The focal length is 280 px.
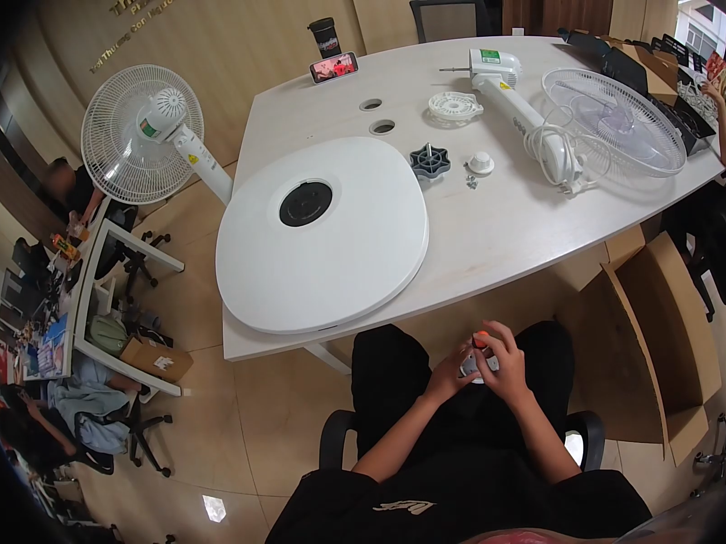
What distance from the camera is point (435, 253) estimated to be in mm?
416

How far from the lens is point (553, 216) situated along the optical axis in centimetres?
39.1

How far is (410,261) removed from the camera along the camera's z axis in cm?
39.4

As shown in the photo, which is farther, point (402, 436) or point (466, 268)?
point (402, 436)

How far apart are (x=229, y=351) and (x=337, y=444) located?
10.99 inches

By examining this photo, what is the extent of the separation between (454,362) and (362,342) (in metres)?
0.265

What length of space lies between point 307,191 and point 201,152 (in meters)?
0.414

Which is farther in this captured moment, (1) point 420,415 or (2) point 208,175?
(2) point 208,175

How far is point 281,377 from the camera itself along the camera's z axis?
115.1 centimetres

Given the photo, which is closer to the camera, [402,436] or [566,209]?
[566,209]

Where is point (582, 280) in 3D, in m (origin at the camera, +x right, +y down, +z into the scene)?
(0.820, 0.049, 0.809)

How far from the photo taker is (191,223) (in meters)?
1.655

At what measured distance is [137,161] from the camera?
585 millimetres

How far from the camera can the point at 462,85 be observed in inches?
23.18

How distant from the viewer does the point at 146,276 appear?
152.6 centimetres

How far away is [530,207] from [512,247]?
93mm

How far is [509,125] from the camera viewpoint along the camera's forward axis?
0.491 metres

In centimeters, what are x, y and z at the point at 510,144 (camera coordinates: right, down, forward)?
(30.0, -25.9, 47.1)

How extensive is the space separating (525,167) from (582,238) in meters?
0.177

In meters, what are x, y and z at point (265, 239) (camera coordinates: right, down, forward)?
(-0.168, -0.053, 0.457)

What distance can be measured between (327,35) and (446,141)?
0.564 m

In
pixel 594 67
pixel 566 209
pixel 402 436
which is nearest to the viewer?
pixel 566 209

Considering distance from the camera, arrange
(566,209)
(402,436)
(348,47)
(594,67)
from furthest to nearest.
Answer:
(348,47)
(594,67)
(402,436)
(566,209)
